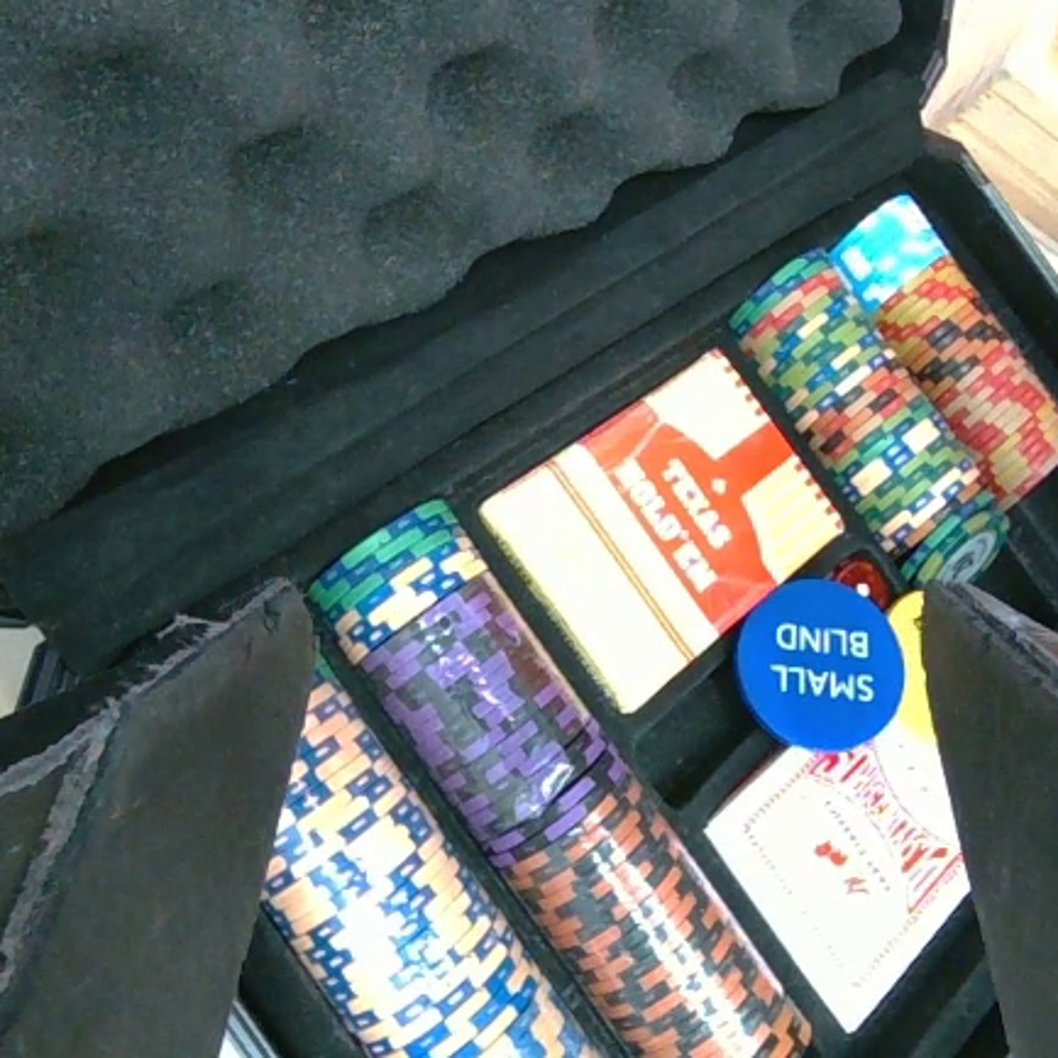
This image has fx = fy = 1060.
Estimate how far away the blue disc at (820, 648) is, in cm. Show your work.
True span ≈ 4.7 cm
Opposite edges: (820, 580), (820, 748)
Apparent span = 748 - 580 = 168 px
Distance = focal length · true span / apparent span = 1060 · 4.7 / 168 = 29.7 cm
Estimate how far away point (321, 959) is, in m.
0.214
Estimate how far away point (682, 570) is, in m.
0.287
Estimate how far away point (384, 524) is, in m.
0.248
